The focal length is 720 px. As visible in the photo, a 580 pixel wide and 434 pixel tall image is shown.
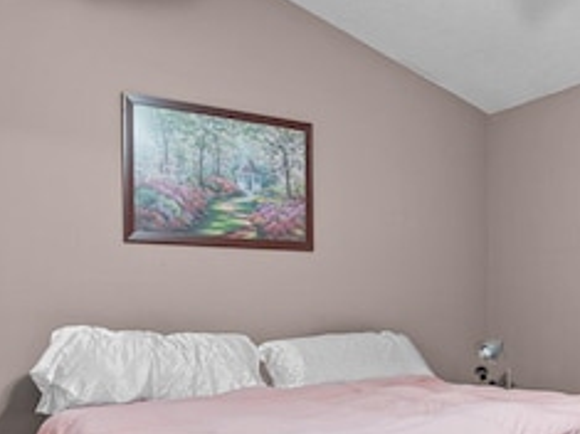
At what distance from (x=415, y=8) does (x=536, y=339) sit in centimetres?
193

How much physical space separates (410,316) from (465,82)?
4.66 ft

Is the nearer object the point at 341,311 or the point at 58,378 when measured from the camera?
the point at 58,378

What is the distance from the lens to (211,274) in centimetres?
359

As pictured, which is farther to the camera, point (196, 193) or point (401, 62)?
point (401, 62)

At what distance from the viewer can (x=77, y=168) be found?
3.38 metres

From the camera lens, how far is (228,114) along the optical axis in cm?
373

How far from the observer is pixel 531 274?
4117 millimetres

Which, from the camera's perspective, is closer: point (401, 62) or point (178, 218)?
point (178, 218)

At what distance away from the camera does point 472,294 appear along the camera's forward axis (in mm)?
4389

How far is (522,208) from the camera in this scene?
167 inches

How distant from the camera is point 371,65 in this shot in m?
4.22

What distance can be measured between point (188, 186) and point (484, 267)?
1.98 metres

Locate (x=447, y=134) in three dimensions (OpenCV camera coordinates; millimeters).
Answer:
(977, -492, 4428)

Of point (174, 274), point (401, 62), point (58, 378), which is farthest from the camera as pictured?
point (401, 62)

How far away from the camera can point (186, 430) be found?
7.13 ft

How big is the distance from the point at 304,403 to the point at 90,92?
172 cm

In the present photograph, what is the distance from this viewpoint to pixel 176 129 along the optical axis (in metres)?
3.59

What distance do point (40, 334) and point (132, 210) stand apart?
68 cm

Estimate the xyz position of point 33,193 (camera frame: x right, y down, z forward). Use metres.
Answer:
(-1.07, -0.08, 3.28)

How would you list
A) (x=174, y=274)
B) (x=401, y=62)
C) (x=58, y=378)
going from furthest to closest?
1. (x=401, y=62)
2. (x=174, y=274)
3. (x=58, y=378)

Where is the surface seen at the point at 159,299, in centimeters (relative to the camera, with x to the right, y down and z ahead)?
(-60, 40, 346)

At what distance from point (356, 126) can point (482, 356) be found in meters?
1.54
